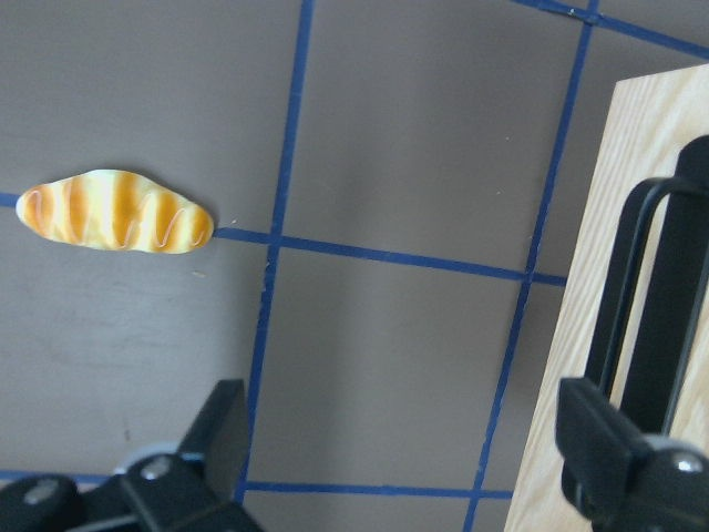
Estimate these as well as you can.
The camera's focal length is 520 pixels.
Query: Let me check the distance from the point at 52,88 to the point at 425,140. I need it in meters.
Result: Roughly 0.287 m.
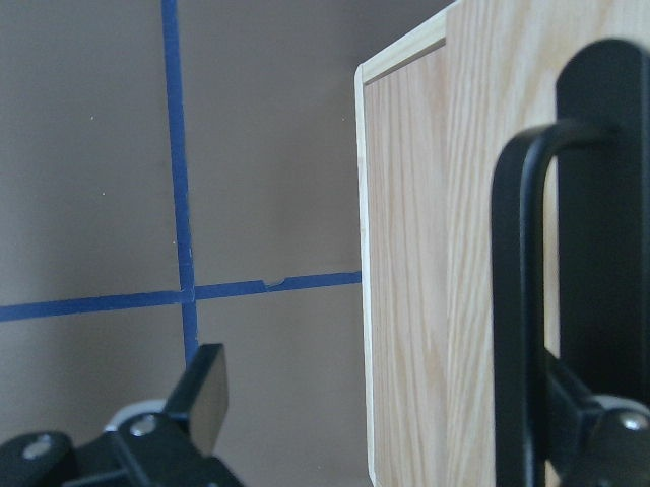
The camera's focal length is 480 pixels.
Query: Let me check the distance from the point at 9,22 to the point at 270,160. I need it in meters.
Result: Roughly 0.174 m.
